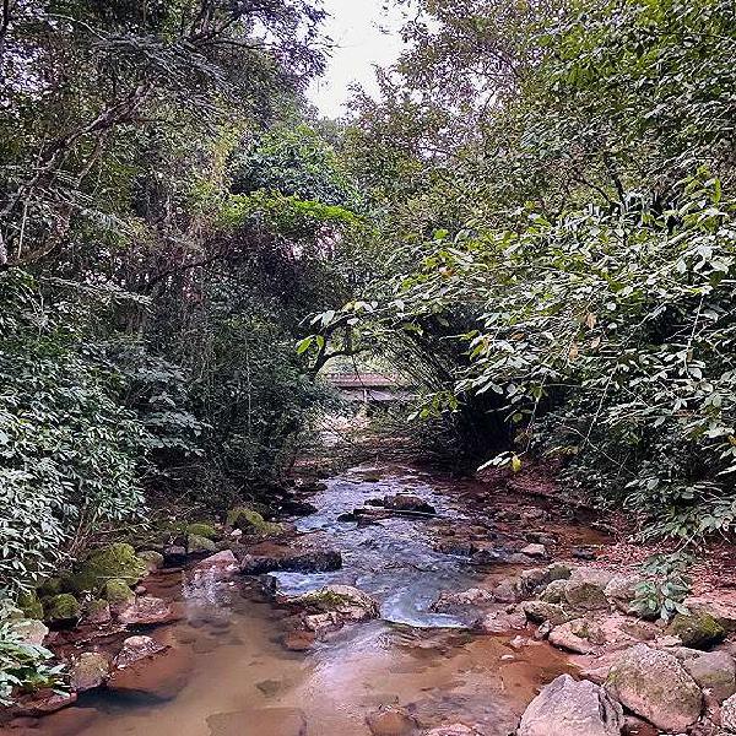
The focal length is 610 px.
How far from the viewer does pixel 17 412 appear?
3.67 metres

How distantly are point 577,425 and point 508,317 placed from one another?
139 inches

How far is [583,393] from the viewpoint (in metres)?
3.95

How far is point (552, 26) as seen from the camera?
500 centimetres

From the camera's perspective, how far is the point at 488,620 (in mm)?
4480

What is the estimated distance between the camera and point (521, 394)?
7.25ft

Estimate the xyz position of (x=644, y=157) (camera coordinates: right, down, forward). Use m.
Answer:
(1.91, -1.45, 4.19)

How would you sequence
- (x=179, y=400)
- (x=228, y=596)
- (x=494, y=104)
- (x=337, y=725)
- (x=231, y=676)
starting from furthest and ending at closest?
(x=494, y=104) → (x=179, y=400) → (x=228, y=596) → (x=231, y=676) → (x=337, y=725)

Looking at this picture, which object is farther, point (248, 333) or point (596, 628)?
point (248, 333)

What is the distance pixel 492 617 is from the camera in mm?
4520

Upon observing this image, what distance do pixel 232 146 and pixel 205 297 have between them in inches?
91.1

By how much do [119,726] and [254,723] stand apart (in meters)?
0.70

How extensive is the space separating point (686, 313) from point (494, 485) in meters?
7.39

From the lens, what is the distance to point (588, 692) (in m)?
2.98

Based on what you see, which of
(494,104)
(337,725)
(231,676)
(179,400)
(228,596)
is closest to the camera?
(337,725)

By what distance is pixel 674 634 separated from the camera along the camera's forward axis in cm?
367

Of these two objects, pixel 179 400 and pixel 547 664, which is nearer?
pixel 547 664

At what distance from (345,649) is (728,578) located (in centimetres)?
275

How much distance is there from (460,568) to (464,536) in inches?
42.3

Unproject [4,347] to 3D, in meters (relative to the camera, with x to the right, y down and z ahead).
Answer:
(-2.35, -0.13, 3.92)

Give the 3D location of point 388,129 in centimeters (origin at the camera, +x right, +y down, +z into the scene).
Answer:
(27, -323, 823)

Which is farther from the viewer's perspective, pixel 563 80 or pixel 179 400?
pixel 179 400

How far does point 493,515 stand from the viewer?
7.80 m
